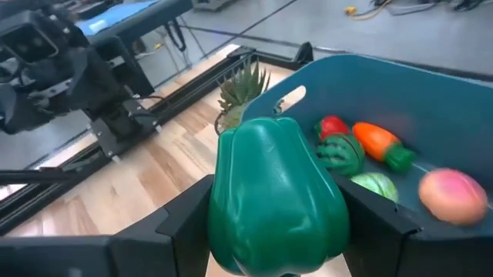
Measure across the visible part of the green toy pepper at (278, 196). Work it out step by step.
Physical span ≈ 4.2 cm
Edge pixels: (210, 196), (343, 196)
Span in the image = 343 - 210 = 133 px
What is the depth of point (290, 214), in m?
0.068
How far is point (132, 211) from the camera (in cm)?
40.5
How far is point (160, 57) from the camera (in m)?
3.337
